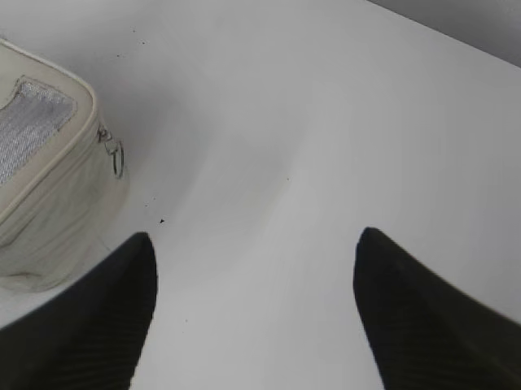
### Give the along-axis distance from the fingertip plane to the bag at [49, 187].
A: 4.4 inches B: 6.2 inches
A

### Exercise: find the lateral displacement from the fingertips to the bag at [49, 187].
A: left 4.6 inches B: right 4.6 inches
A

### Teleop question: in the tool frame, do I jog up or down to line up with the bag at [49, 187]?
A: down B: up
A

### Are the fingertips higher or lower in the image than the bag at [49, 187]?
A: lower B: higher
A

